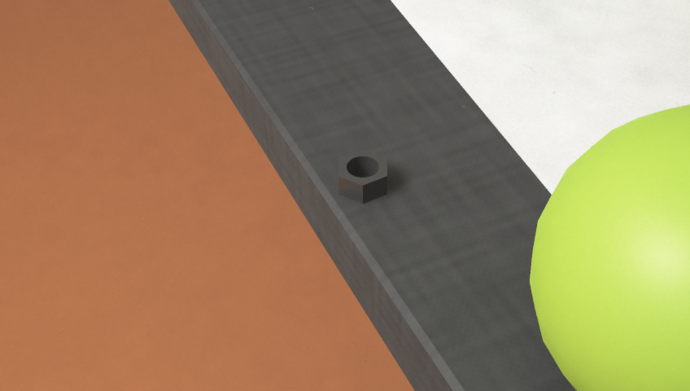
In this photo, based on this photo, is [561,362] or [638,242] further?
[561,362]

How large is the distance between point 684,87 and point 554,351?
167mm

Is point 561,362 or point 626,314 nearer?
point 626,314

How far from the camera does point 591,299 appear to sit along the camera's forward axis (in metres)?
0.182

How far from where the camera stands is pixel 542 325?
20.4cm

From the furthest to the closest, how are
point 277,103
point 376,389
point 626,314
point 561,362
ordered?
point 376,389 > point 277,103 > point 561,362 > point 626,314

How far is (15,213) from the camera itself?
1.551 metres

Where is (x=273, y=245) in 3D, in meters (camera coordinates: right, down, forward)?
(-0.122, 0.086, 1.477)

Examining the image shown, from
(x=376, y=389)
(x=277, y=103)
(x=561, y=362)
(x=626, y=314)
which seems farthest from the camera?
(x=376, y=389)

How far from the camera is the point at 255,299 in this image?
1.388 meters

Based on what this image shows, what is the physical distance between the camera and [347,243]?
0.920ft

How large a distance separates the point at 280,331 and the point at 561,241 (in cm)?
117.3

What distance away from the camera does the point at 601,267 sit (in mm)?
180

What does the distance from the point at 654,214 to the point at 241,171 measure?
147.1cm

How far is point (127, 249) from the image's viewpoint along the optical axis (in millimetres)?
1477

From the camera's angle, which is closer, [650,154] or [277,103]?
[650,154]

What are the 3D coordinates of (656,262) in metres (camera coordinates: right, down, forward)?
(0.062, 0.013, 0.172)

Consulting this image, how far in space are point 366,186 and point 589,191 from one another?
101mm

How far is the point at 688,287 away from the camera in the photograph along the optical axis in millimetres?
168

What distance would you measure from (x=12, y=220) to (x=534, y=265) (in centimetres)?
147.6

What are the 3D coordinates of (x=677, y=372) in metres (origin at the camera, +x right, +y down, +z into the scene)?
(0.067, 0.035, 0.172)

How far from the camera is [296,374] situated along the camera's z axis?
127.8cm

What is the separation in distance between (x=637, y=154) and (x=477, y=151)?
0.117 meters
